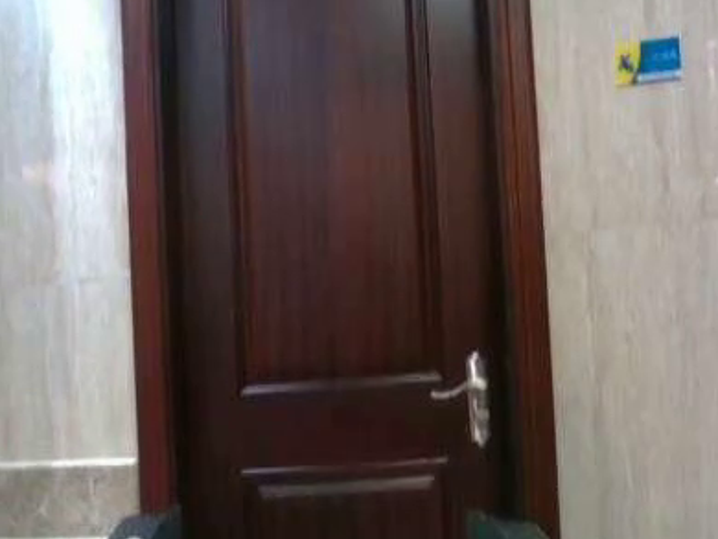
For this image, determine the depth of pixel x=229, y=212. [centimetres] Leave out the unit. 128.1
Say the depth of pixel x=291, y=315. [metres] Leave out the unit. 1.265
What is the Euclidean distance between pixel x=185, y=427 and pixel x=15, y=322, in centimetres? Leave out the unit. 38.7
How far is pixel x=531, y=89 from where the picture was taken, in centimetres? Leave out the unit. 119.8
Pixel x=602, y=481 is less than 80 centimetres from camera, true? no
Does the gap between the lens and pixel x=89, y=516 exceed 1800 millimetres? no
